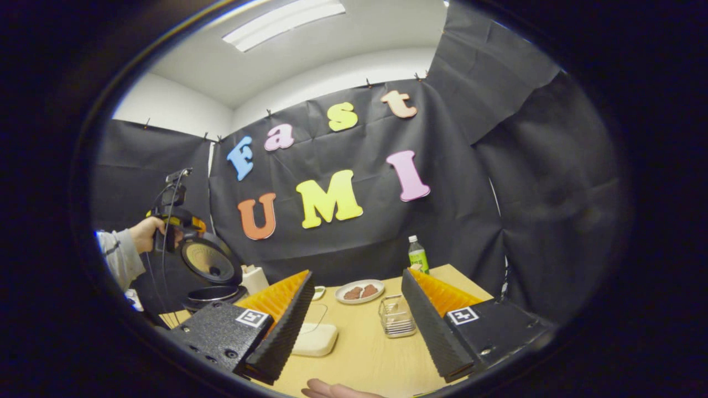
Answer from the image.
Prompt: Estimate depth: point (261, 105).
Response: 193.2 cm

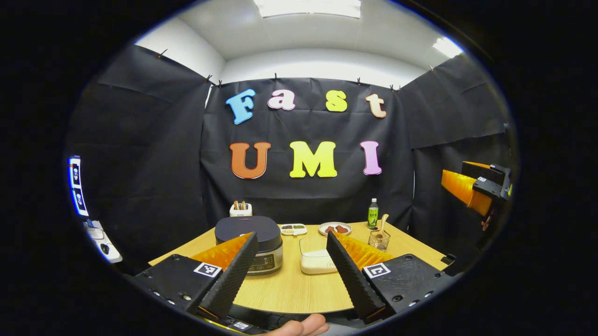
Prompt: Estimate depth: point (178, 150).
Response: 76.2 cm

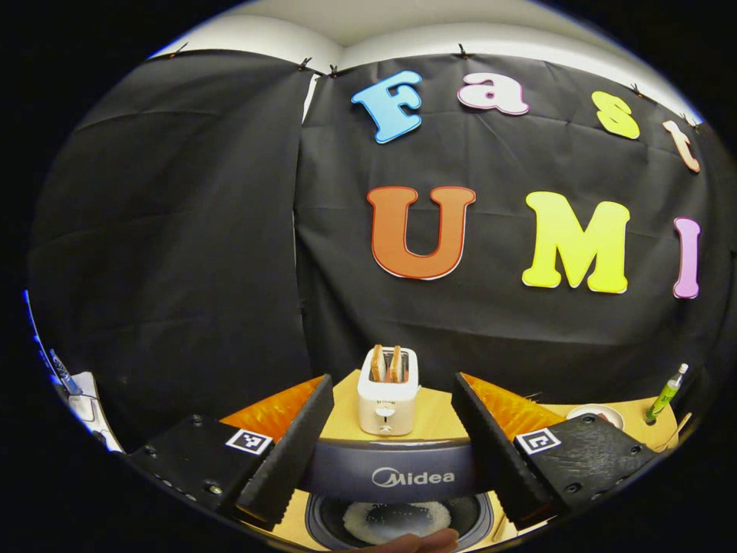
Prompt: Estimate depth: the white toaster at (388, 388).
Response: 39.8 cm

